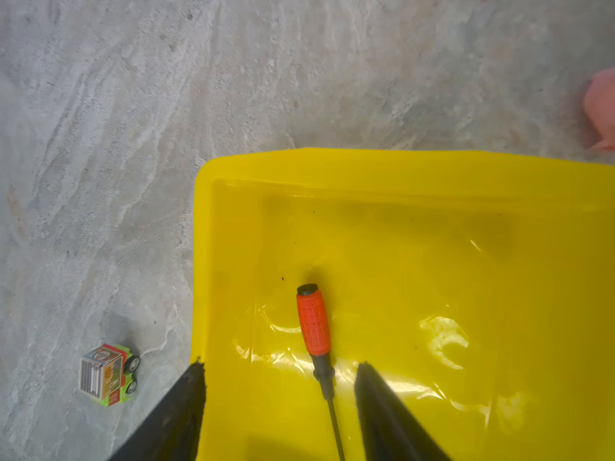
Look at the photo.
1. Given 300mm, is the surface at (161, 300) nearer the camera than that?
yes
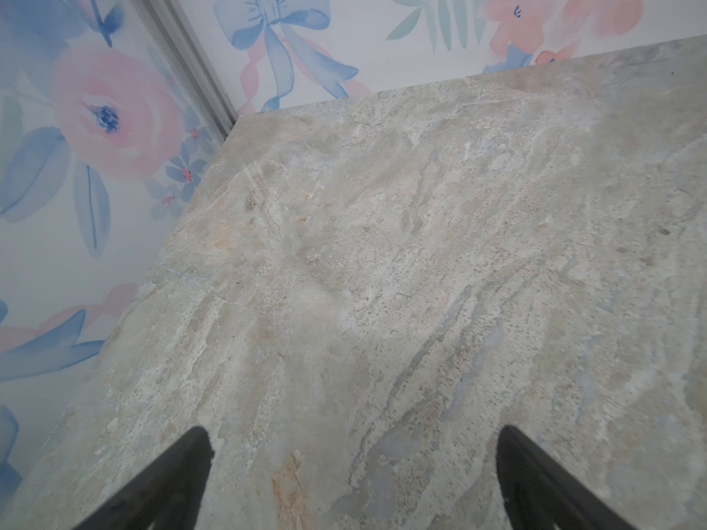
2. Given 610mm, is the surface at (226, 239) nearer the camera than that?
yes
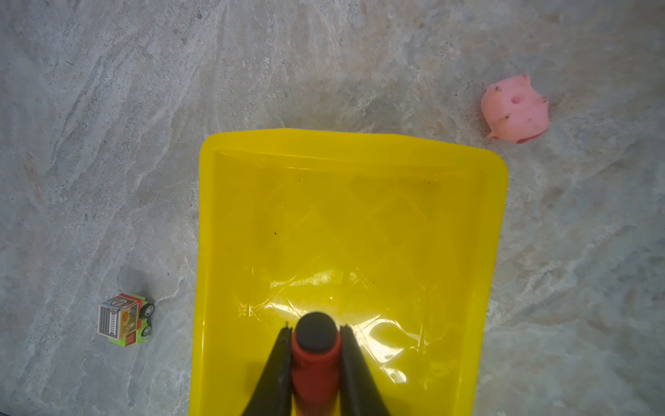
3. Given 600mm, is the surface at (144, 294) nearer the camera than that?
yes
